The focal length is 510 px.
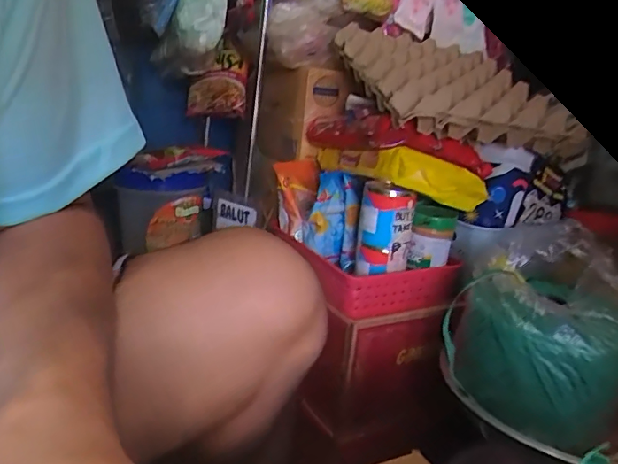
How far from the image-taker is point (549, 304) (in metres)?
0.575

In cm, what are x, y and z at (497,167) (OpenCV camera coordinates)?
(28.0, -9.6, 76.7)

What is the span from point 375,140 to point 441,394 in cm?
35.5

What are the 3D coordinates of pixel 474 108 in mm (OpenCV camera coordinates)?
(220, -165, 687)

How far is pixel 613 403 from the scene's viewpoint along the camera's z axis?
55.5 centimetres

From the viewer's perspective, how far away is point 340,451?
2.421 ft

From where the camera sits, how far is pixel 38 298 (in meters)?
0.242

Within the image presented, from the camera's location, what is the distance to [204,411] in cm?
34.9

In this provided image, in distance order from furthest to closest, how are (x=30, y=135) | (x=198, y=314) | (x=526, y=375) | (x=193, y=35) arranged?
1. (x=193, y=35)
2. (x=526, y=375)
3. (x=198, y=314)
4. (x=30, y=135)

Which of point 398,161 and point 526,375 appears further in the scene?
point 398,161

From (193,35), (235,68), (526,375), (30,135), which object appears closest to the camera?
(30,135)

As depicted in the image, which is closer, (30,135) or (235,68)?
(30,135)

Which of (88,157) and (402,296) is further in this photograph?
(402,296)

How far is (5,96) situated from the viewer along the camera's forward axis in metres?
0.249

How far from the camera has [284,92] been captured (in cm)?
93.5

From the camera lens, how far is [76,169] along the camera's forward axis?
321 millimetres

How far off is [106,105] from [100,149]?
0.028 meters

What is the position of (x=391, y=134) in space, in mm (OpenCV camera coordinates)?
(109, -129, 678)

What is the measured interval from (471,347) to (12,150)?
55.5 cm

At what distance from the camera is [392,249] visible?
0.723 m

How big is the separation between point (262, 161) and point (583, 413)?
2.175ft

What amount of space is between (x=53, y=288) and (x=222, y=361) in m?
0.136

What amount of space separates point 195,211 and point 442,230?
1.561ft
